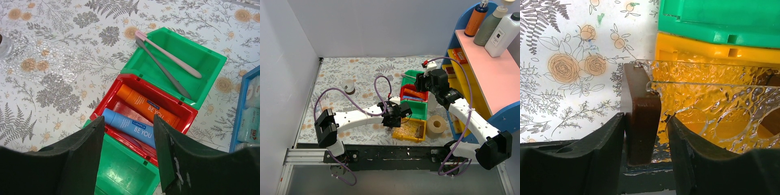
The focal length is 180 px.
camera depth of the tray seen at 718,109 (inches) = 5.4
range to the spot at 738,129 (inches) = 6.1
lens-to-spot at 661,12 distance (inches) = 6.7
